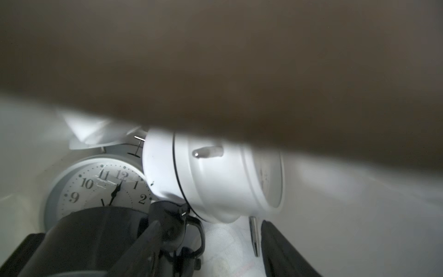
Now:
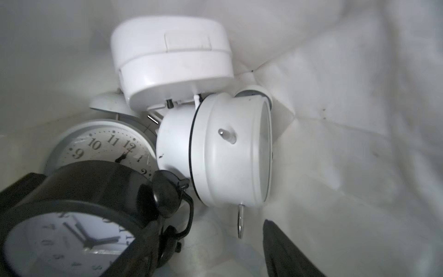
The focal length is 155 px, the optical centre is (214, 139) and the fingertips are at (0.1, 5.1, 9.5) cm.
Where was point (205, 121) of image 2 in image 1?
[185, 141]
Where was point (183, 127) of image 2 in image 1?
[165, 149]
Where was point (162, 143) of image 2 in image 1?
[149, 169]
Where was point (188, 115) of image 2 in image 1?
[167, 136]
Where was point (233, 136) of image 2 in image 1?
[218, 149]
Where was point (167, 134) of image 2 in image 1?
[152, 159]
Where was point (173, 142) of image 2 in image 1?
[160, 166]
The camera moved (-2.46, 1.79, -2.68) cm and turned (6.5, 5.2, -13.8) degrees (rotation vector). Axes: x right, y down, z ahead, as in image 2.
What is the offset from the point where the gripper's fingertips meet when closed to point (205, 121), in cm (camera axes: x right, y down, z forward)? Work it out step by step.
Same point in image 1: (185, 141)
Lens distortion: small
Without the rotation = (185, 141) rotated by (-6.5, -5.2, 13.8) degrees = (168, 150)
Shift in x = 168 - 205 = -37 px
Pixels from centre = 168 - 214 = -46 px
Depth = (focal length * move right - pixels from centre * move ahead) / shift = (155 * (-2.46) - (-46) * (-2.68)) / (-37) = (-381.3 - 123.28) / (-37) = -504.58 / (-37) = 13.6 cm
Right of the camera ≈ -0.8 cm
Down from the camera ≈ -1.4 cm
From the fingertips = (right, down, depth) - fingertips = (-0.8, -1.4, 13.6) - (0.1, 5.1, 9.5) = (-0.9, -6.5, 4.1) cm
If I closed now, would that point be between the fingertips? no
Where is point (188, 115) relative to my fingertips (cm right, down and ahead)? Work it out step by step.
Same point in image 1: (167, 136)
Lens distortion: small
Without the rotation = (167, 136) rotated by (-6.5, -5.2, 13.8) degrees = (151, 140)
Shift in x = 151 - 188 = -37 px
Pixels from centre = 151 - 214 = -63 px
Depth = (focal length * move right - pixels from centre * move ahead) / shift = (155 * (-2.46) - (-63) * (-2.68)) / (-37) = (-381.3 - 168.84) / (-37) = -550.14 / (-37) = 14.9 cm
Right of the camera = (x - centre x) * depth / focal length = (188 - 214) * 14.9 / 155 = -2.5 cm
Down from the camera = (y - centre y) * depth / focal length = (115 - 139) * 14.9 / 155 = -2.3 cm
From the fingertips = (right, down, depth) - fingertips = (-2.5, -2.3, 14.9) - (0.1, 5.1, 9.5) = (-2.6, -7.4, 5.4) cm
If I closed now, would that point be between the fingertips? no
